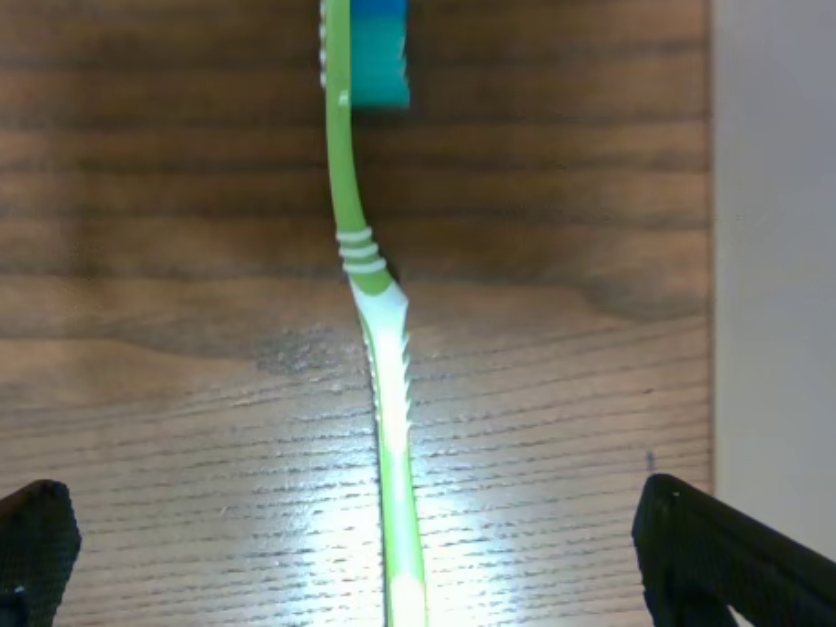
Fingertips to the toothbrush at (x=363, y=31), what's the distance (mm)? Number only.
91
